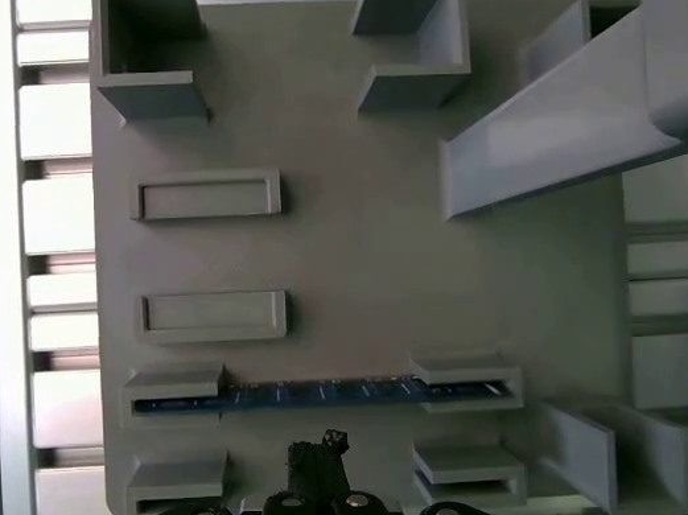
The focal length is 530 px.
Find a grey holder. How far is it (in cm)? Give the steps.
Pixel: (485, 477)
Endpoints: (414, 475), (525, 477)
Apparent size = √((525 − 414)² + (477 − 475)²) = 111 px
Physical size ≈ 4.1 cm
Depth = focal length × physical size / apparent size = 530 × 4.1 / 111 = 19.6 cm
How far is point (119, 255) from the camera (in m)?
0.208
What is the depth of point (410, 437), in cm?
21.0
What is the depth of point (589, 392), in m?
0.213
